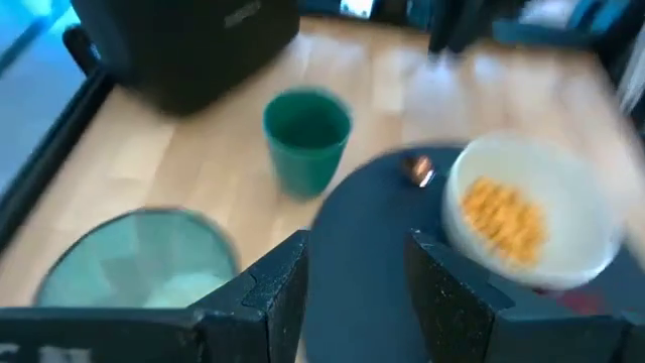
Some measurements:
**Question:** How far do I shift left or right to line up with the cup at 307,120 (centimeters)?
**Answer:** left 2.9

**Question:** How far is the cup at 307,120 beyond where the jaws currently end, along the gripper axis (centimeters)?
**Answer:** 23.5

